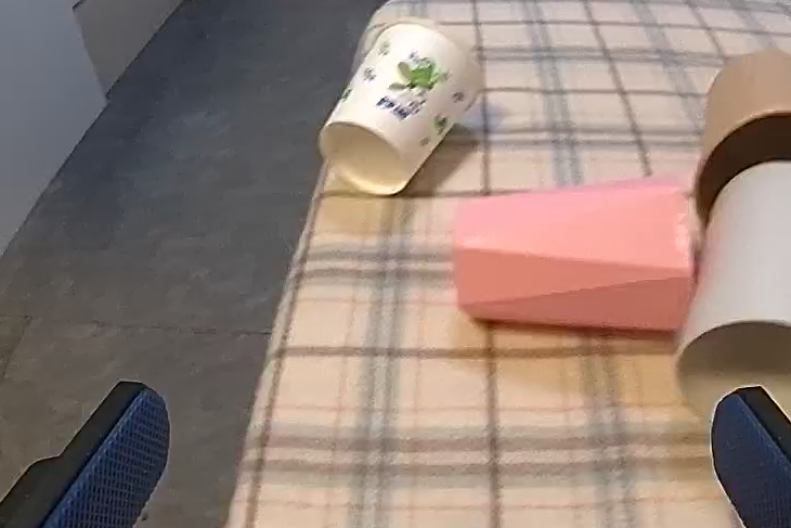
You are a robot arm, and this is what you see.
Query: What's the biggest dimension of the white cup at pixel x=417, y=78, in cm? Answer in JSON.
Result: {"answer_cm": 9.9}
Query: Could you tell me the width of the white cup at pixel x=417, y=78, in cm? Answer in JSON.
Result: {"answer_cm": 5.7}
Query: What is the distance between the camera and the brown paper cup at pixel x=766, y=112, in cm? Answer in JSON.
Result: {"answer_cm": 26.6}
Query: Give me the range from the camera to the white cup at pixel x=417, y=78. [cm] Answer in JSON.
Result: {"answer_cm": 34.9}
